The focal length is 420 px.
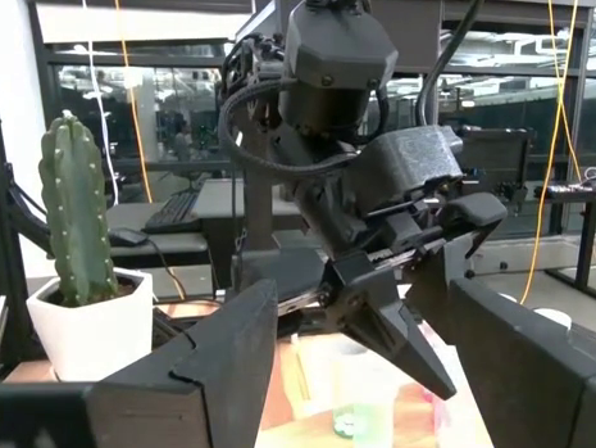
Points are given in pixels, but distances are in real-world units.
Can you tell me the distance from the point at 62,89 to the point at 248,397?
168.54 inches

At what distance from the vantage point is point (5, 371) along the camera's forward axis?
2.126 feet

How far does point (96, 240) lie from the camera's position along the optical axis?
21.22 inches

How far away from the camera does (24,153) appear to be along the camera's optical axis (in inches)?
138.35

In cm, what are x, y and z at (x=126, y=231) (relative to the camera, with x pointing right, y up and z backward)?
(-42.7, -1.9, -107.2)

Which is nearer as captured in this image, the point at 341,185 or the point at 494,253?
the point at 341,185

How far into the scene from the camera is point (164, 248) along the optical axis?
1057mm

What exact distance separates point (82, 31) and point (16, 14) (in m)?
0.455

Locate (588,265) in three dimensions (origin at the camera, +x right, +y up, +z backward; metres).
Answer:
(2.156, -0.305, -2.899)

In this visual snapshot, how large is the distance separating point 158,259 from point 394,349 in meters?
0.916

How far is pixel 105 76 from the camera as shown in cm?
366.2

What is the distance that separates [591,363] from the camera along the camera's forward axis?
5.9 centimetres

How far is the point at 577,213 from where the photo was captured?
4.256 m

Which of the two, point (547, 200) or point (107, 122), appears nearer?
point (547, 200)

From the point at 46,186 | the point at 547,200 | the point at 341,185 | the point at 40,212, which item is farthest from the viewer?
the point at 547,200

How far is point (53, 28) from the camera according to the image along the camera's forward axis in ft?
11.775

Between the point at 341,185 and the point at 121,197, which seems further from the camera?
the point at 121,197

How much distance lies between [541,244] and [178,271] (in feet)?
12.690

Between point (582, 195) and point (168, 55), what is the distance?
3.391 meters

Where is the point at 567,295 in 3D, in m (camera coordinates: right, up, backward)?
(1.928, -0.515, -2.817)

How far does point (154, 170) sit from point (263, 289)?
394.5cm

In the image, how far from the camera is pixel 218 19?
3632 mm

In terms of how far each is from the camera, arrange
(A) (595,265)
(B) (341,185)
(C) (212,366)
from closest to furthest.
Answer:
(C) (212,366) → (B) (341,185) → (A) (595,265)
